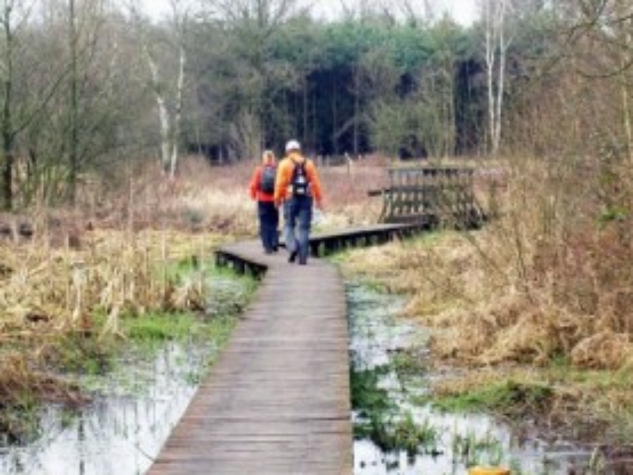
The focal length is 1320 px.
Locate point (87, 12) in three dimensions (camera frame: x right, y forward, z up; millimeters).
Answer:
(-4965, 29360, 4887)

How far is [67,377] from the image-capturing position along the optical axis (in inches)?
527

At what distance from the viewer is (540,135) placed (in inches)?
638

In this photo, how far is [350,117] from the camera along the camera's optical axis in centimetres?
5250

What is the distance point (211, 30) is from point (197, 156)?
5.86 meters

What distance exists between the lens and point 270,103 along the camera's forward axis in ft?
160

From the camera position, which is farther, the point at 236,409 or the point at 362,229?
the point at 362,229

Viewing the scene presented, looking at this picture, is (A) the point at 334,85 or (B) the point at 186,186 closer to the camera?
(B) the point at 186,186

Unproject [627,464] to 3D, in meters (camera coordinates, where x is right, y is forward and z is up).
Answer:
(2.37, 9.83, -1.73)

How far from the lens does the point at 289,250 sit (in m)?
22.0

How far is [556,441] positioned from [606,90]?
5442mm

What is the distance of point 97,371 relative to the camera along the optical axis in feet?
45.6

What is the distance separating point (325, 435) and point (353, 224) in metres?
20.9

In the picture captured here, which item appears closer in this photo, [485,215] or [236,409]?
[236,409]

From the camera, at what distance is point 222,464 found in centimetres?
844

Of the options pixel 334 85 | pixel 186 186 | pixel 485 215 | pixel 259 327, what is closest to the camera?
pixel 259 327

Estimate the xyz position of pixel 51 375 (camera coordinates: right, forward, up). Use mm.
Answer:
(-2620, 13128, -1374)

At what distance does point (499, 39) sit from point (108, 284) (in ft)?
107

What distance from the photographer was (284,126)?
5016 centimetres

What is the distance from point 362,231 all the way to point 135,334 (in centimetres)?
1253

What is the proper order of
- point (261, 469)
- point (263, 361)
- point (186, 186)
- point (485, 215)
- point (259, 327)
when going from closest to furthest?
point (261, 469) < point (263, 361) < point (259, 327) < point (485, 215) < point (186, 186)

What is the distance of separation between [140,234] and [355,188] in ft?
50.8

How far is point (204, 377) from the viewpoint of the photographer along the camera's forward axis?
12.6m
